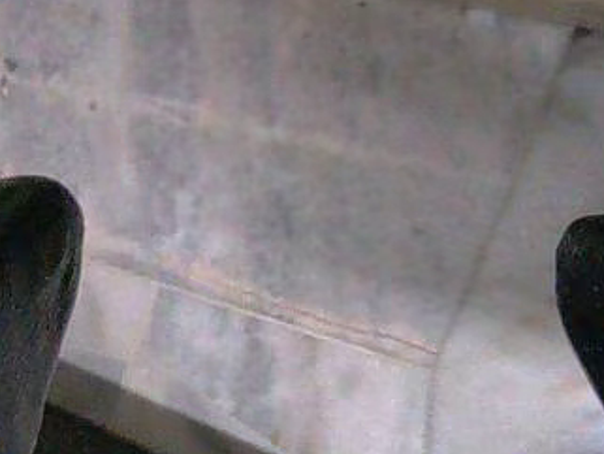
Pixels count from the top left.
3D distance between pixel 155,319 and pixel 394,449:
261 millimeters
pixel 155,319 compared to pixel 29,347, nearer:
pixel 29,347
d(pixel 407,328, pixel 253,191):
190 millimeters
distance camera to pixel 253,191:
725 millimeters
measured depth of pixel 74,115:
782 millimeters
viewer distance to pixel 394,449:
680 millimeters
sensor-to-pixel 407,328 distance:
677 millimeters
